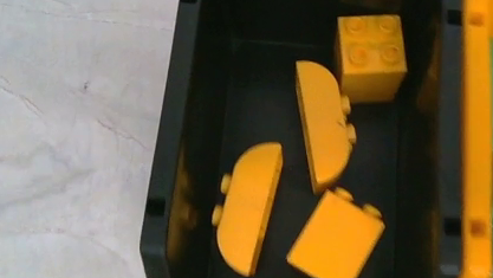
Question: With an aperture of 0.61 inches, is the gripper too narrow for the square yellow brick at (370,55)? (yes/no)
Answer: Yes.

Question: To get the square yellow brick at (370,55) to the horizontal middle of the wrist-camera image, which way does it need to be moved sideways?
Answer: Left.

